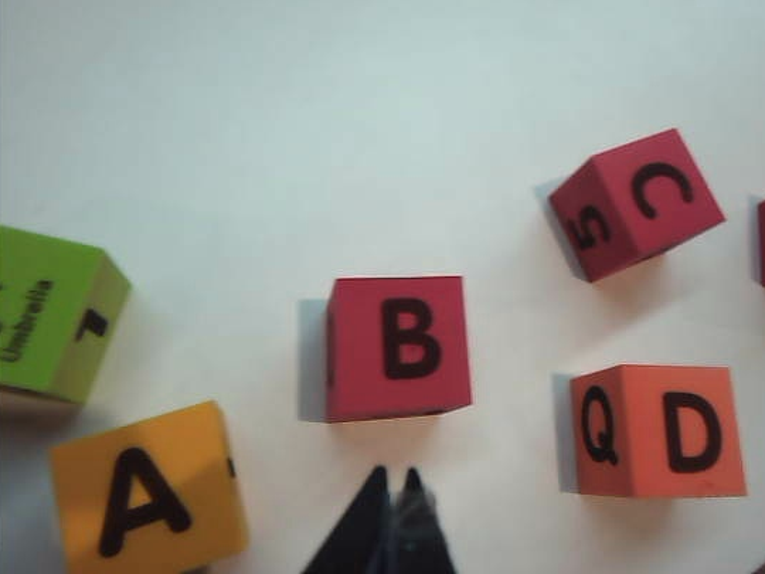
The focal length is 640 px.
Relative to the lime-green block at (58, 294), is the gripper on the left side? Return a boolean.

False

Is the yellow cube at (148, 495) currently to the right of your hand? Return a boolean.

False

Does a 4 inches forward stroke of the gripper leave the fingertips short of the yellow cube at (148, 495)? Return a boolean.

False

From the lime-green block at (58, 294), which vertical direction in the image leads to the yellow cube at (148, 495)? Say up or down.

Down.

